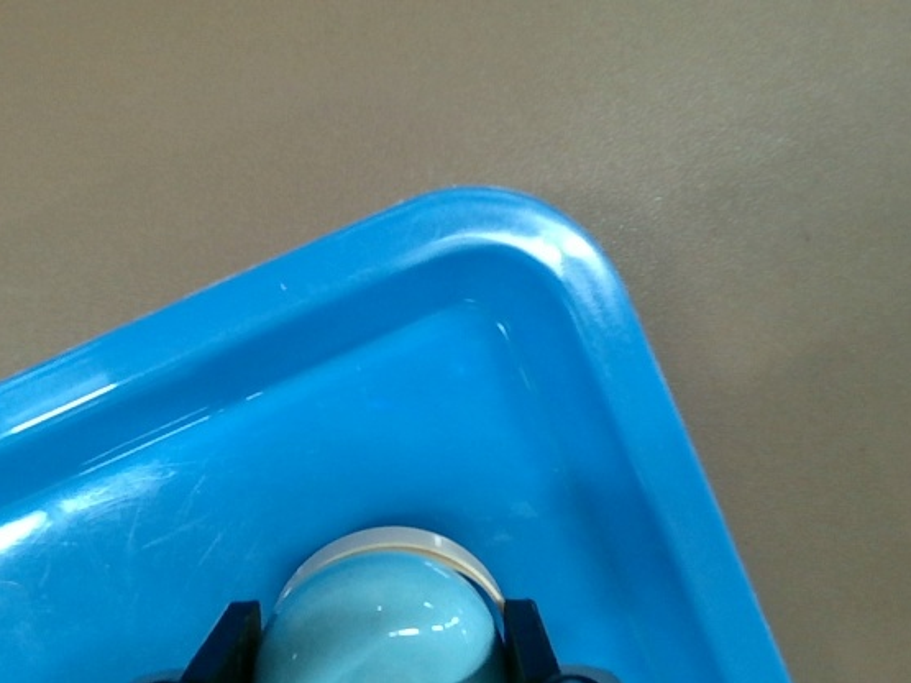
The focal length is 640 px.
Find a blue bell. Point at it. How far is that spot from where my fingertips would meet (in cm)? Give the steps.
Where the fingertips would meet: pixel (380, 628), depth ~ 16.4 cm
Blue bell: pixel (384, 659), depth ~ 12.7 cm
Ahead = object depth - fingertip depth = 12.7 - 16.4 = -3.7 cm
Right of the fingertips ~ 0.3 cm
Down from the fingertips ~ -0.7 cm
Total distance = sqrt(ahead**2 + right**2 + down**2) = sqrt((-3.7)**2 + 0.3**2 + (-0.7)**2) = 3.8 cm
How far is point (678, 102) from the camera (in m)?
0.176
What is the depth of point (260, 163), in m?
0.174
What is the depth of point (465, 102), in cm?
17.5
